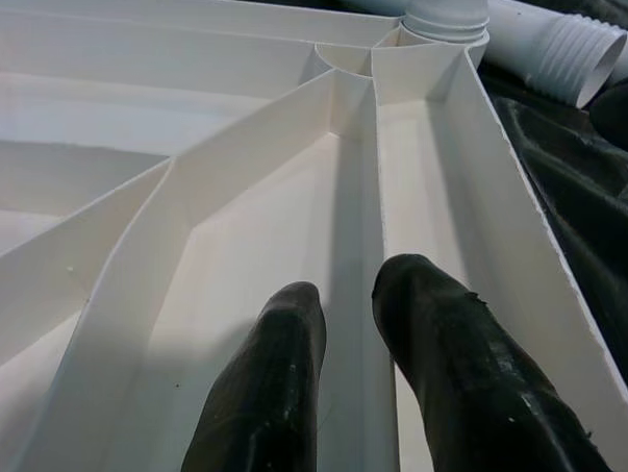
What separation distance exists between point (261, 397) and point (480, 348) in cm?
3.3

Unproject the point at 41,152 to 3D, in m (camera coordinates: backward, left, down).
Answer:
(-0.151, 0.097, -0.030)

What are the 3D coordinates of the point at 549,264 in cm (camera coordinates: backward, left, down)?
(-12.4, -6.9, 0.8)

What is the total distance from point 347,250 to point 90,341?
0.303 feet

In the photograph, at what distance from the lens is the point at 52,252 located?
12.3cm

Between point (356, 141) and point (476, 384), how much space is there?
0.174 metres

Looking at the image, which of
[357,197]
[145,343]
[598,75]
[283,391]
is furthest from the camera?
[598,75]

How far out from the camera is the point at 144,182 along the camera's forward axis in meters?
0.140

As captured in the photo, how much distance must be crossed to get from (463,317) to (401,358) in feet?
0.071

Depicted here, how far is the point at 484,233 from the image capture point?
0.175 m

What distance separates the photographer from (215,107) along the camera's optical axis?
24.0 cm

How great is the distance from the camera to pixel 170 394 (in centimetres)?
12.4

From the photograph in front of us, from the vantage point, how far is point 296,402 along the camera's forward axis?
62mm

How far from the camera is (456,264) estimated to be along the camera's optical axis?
0.163m

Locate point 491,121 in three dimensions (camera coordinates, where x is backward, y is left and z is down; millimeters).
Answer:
(-183, -77, -50)

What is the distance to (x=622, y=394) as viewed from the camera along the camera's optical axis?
0.090 meters

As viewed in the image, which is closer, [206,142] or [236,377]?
[236,377]

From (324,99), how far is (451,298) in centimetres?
15.2

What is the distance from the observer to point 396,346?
8.8 cm

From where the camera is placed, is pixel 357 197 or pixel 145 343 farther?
pixel 357 197

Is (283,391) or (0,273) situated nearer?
(283,391)

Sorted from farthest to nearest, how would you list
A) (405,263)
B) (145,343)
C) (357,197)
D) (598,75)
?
(598,75) > (357,197) > (145,343) > (405,263)

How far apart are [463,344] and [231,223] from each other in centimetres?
12.6
